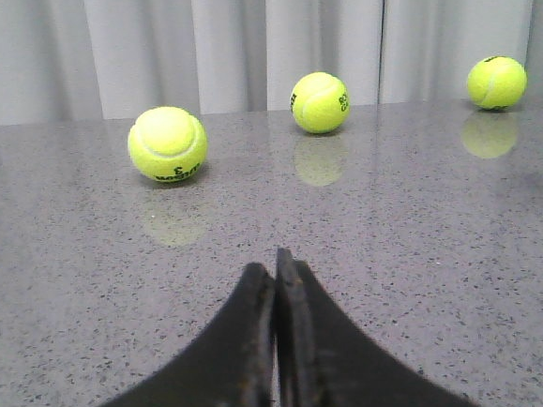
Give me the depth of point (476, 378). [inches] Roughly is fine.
It's roughly 8 inches from the lens.

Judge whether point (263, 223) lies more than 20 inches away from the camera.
Nope.

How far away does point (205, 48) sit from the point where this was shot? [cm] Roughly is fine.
Maybe 62 centimeters.

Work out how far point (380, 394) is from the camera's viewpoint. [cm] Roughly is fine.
Depth: 6 centimeters.

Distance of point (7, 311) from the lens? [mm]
Depth: 270 millimeters.

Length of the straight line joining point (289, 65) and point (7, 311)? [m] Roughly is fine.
About 0.48 meters.

